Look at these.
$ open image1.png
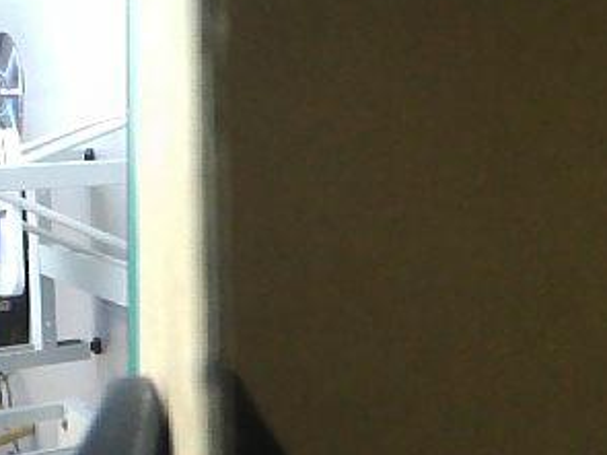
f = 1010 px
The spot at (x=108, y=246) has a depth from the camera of 2.8 m.
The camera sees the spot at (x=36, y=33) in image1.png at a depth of 3.6 m.
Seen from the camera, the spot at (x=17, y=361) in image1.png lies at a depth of 3.3 m.
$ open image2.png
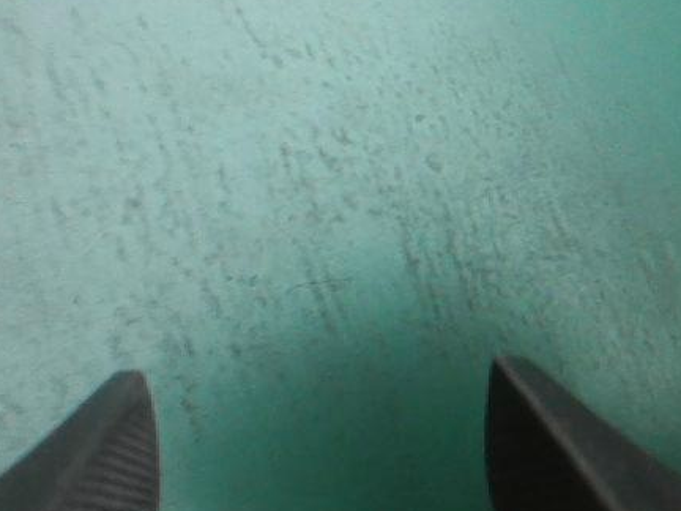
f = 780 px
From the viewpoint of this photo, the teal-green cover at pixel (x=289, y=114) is 0.3 m away.
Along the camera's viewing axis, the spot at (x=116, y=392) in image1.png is 0.1 m out.
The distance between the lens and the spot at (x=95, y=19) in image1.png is 3.1 m.
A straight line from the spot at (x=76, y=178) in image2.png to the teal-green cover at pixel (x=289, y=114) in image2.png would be 0.1 m long.
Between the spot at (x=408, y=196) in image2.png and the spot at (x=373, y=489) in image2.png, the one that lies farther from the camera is the spot at (x=408, y=196) in image2.png.
